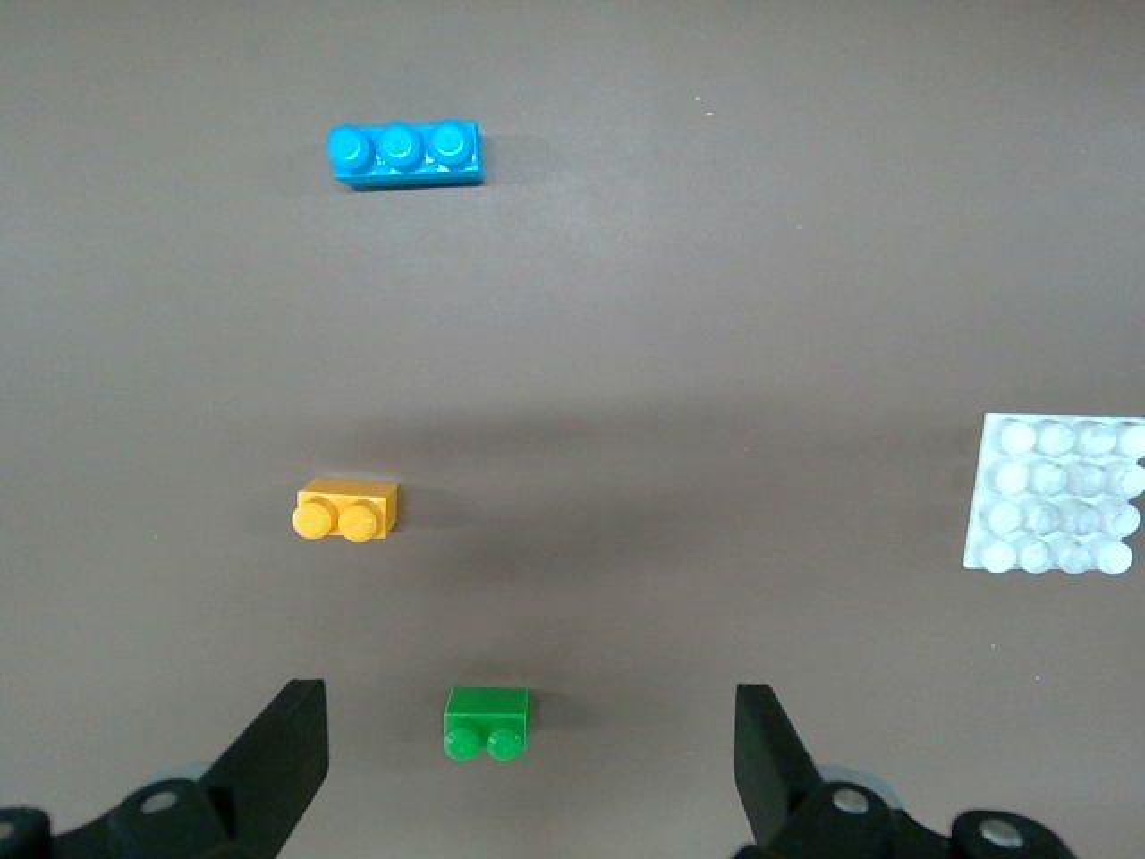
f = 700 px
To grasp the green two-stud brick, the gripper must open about 63 mm.
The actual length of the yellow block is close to 68 mm.
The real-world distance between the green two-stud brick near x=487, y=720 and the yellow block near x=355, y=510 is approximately 192 mm.
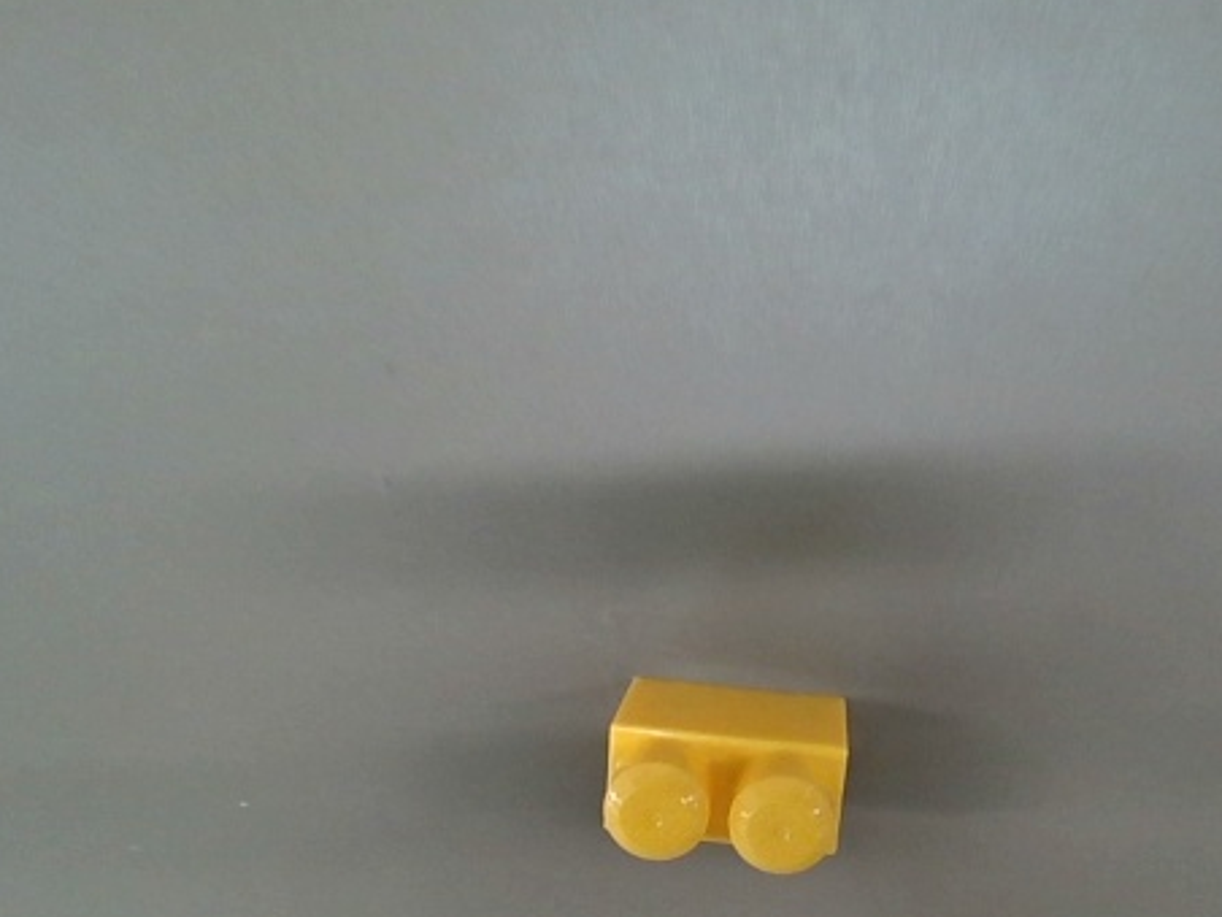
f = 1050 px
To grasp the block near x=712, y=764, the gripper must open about 59 mm.
